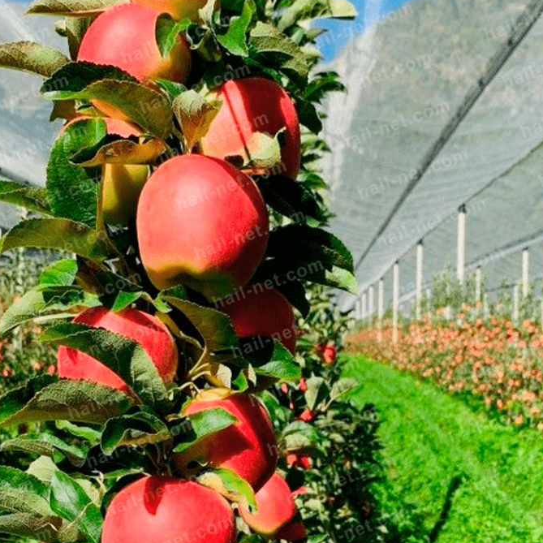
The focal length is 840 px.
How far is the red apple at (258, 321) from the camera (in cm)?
102.4
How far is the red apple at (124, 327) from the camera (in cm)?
92.9
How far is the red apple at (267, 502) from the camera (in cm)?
129.9
